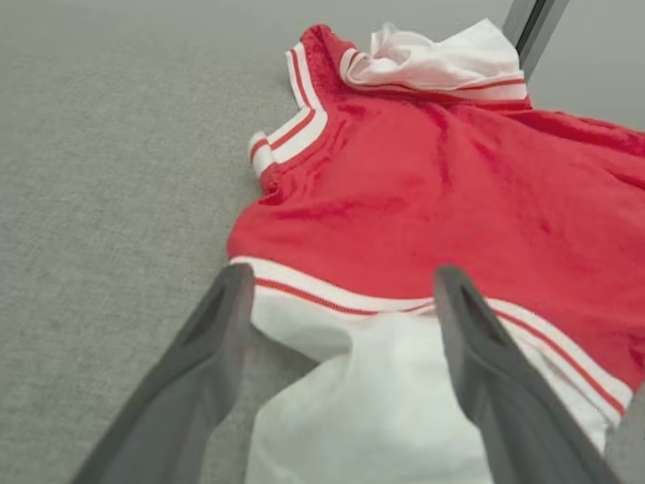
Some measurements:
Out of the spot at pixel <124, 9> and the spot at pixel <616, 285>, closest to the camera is the spot at pixel <616, 285>.
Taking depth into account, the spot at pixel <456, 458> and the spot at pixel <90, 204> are 180 mm apart.
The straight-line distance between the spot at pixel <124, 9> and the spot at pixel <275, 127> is 529 mm.
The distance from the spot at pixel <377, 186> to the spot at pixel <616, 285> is 125 mm.
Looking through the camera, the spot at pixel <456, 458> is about 132 mm away.
